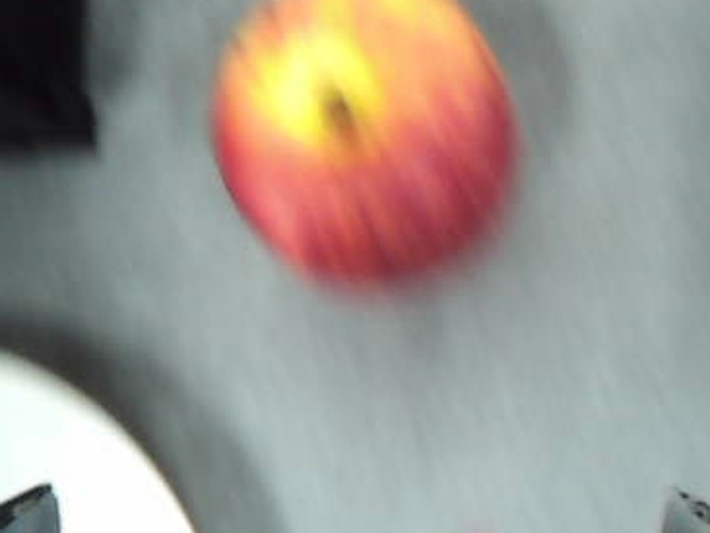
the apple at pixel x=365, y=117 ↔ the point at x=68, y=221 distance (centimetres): 12.5
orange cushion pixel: Not visible
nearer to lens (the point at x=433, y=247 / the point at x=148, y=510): point at x=433, y=247
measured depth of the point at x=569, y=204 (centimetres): 24.8
